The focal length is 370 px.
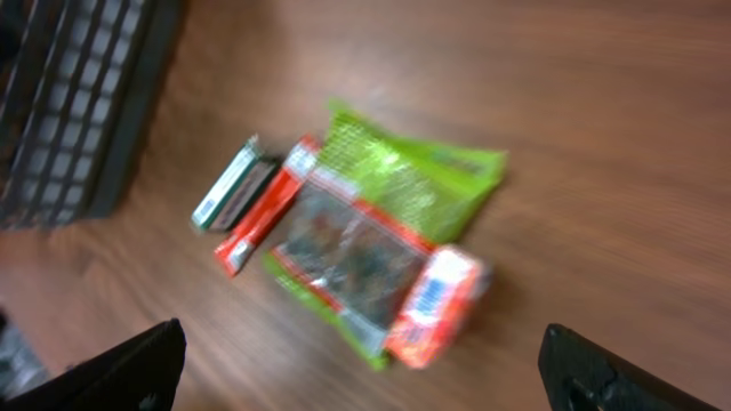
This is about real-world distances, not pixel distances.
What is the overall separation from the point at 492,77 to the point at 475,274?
0.150 m

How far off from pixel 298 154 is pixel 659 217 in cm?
26.3

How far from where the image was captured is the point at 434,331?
215 millimetres

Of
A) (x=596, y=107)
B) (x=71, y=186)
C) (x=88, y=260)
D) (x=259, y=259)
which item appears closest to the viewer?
(x=596, y=107)

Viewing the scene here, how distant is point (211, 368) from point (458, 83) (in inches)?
13.65

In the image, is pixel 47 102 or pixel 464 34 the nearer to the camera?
pixel 464 34

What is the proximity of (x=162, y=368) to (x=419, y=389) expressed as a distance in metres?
0.222

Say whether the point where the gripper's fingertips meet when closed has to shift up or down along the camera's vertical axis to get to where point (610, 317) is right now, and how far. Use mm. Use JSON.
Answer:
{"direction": "down", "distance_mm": 33}

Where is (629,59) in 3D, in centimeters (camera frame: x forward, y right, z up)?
(23.1, 16.9, 9.1)

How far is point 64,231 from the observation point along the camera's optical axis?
535mm

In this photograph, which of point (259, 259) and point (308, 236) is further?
point (259, 259)

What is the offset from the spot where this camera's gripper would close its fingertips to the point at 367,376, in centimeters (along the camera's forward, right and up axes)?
(19.1, 0.4, -9.8)

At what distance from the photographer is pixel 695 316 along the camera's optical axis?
20.1 centimetres

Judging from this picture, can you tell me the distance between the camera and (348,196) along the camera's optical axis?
0.293m

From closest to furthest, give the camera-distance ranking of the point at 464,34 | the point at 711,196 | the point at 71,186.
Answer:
1. the point at 711,196
2. the point at 464,34
3. the point at 71,186

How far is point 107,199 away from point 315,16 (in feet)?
1.149

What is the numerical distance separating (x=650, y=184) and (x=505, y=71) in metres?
0.119

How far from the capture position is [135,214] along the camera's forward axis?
45.7 cm

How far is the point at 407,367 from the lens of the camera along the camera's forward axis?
0.271 meters

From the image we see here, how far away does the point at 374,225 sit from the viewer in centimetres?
28.0

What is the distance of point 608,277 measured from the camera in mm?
221

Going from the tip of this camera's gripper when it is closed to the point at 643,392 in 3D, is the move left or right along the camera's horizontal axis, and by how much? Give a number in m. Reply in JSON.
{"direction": "right", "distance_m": 0.047}

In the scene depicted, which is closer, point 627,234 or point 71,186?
point 627,234

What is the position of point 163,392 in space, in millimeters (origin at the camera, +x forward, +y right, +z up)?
(86, -46, -44)

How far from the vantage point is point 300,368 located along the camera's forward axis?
31.4cm

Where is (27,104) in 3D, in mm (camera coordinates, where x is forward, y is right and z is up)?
(372, -338, 101)

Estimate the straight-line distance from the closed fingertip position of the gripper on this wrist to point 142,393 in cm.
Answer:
5.0
